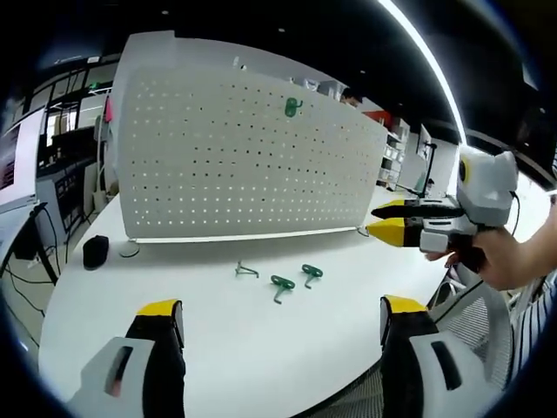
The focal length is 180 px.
Measured point to point, the surface at (367, 235) and the surface at (300, 354) are 49.4 cm apart.
The surface at (348, 217) sits 57.3 cm from the camera.
In this image, the depth of the surface at (133, 160) is roughly 25.7 cm.
The range from the camera to the surface at (257, 164) is 37.4 cm.
Measured from the camera, the closer of the surface at (282, 91) and the surface at (367, 235) is the surface at (282, 91).
